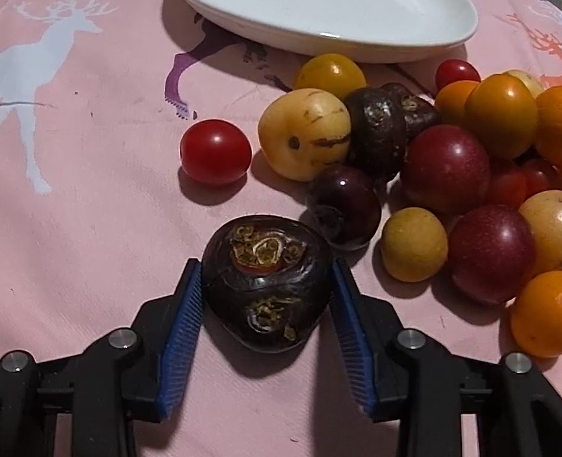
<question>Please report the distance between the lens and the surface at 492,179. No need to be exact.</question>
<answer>I'd say 15 cm.</answer>
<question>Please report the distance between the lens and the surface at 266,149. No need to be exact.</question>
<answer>I'd say 15 cm.</answer>
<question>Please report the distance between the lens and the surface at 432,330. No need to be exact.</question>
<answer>I'd say 13 cm.</answer>
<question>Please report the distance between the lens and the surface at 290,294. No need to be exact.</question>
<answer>I'd say 11 cm.</answer>
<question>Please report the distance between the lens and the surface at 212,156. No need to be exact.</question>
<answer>I'd say 14 cm.</answer>
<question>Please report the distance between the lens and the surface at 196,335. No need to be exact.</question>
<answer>I'd say 12 cm.</answer>
